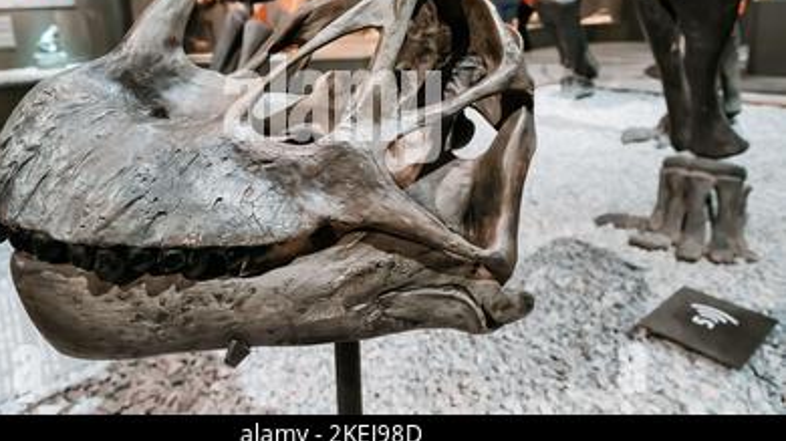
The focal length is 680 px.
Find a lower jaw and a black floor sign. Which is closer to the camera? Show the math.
Lower jaw: at (258, 303), depth: about 71.5 cm
Black floor sign: at (710, 327), depth: about 145.6 cm
Comparison: 71.5 < 145.6
Answer: lower jaw
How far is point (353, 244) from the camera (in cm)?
74.7
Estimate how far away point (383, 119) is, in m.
0.748
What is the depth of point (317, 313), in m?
0.732
